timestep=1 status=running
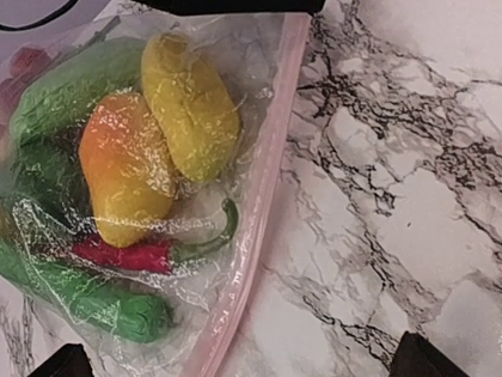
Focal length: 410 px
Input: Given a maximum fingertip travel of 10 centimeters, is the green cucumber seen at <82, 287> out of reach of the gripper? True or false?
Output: true
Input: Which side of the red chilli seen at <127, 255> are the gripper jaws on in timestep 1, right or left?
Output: right
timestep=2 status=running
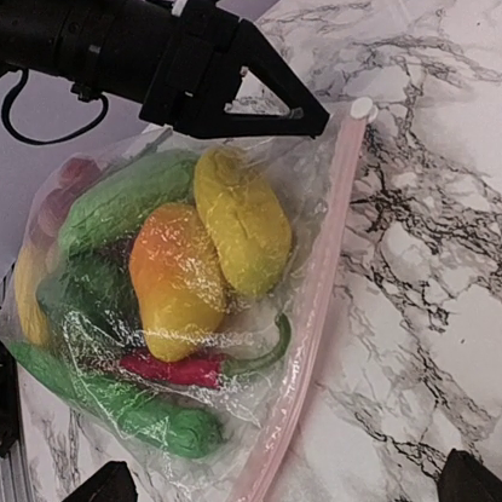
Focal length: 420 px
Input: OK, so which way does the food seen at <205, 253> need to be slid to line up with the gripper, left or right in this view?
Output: right
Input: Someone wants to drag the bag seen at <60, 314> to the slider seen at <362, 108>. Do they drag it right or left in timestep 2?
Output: right
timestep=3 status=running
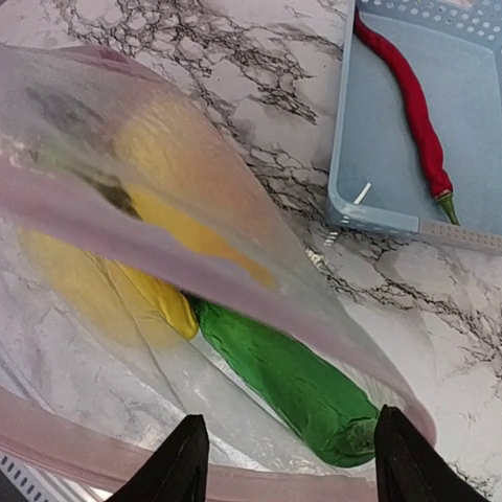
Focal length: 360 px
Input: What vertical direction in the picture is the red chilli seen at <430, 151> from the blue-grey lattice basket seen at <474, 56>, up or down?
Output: down
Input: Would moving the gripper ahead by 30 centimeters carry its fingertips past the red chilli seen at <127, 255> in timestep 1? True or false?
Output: true
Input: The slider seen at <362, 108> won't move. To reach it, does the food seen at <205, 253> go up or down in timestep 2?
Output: up
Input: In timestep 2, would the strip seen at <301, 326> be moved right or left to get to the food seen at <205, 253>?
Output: left
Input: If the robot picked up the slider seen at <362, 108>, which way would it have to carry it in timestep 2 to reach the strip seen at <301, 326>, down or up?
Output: down
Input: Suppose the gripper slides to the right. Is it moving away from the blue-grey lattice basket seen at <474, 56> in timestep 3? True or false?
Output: false
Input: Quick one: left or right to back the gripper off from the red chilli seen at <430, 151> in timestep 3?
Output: left
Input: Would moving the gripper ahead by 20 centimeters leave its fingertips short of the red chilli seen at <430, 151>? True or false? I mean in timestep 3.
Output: true
